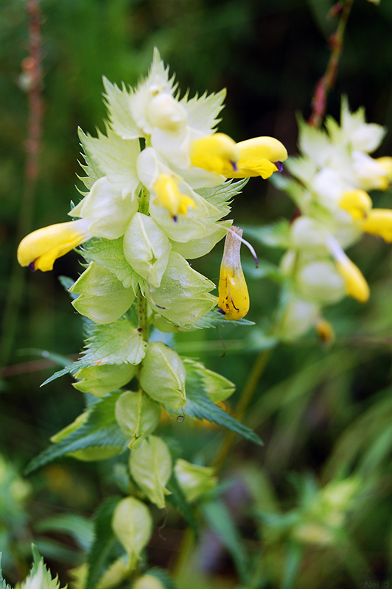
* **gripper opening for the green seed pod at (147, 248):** 9 mm.
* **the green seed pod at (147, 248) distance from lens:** 126 mm.
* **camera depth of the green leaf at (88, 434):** 146 mm.
